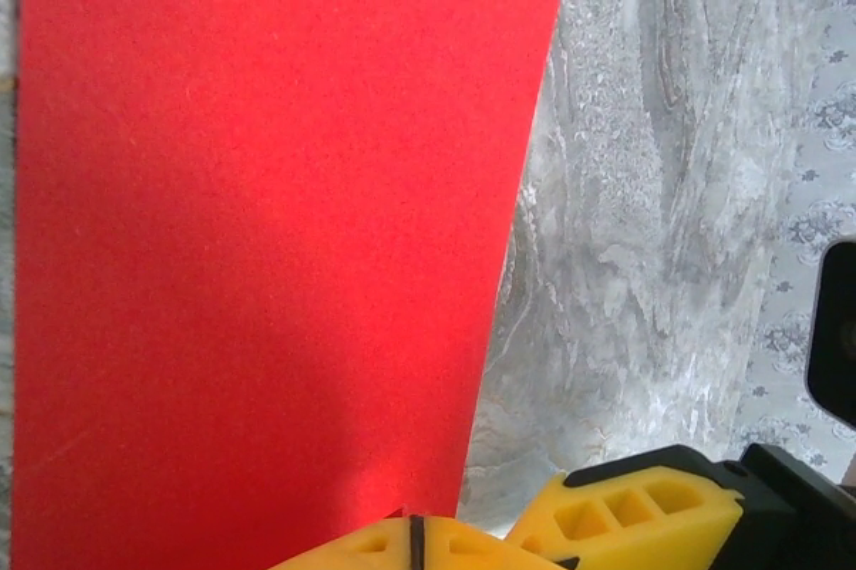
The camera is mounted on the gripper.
1. Operator question: how far should I jog the arm left/right and up/down to center on the red paper at column 266, row 188? Tell me briefly.
0.8 inches left and 2.3 inches up.
2. For this image, determine the depth of the red paper at column 266, row 188. Tell me briefly.
Roughly 3.1 inches from the viewpoint.
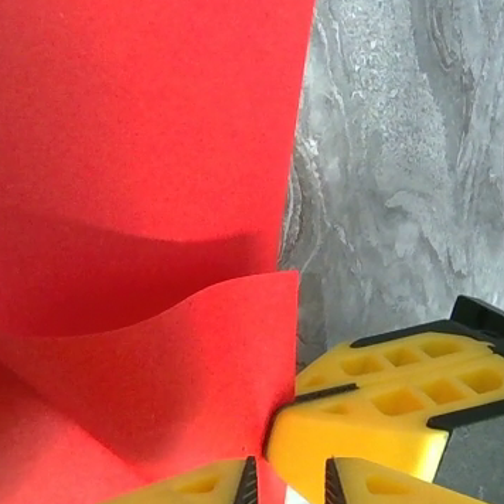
3. Operator question: how far should I jog the arm left/right and up/down to center on the red sheet at column 70, row 310? Tell me briefly.
1.6 inches left and 0.9 inches up.
4. For this image, determine the depth of the red sheet at column 70, row 310. Tell me briefly.
Roughly 3.9 inches from the viewpoint.
